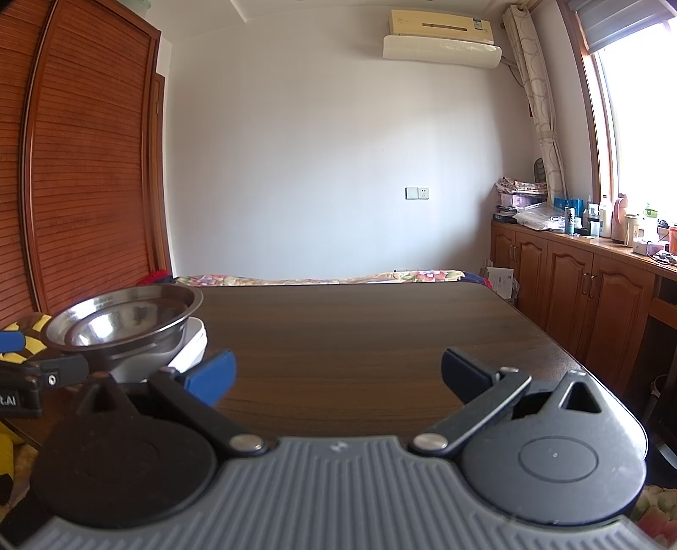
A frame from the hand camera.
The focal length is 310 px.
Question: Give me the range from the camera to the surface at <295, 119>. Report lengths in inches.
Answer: Close to 82 inches.

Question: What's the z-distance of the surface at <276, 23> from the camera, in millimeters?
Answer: About 1882 millimeters from the camera.

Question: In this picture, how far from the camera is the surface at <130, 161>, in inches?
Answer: That's 44 inches.

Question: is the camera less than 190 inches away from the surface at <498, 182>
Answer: yes

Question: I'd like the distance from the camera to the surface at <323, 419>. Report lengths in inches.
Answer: 9 inches from the camera.

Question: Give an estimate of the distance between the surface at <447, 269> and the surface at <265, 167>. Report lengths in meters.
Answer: I get 1.58 meters.

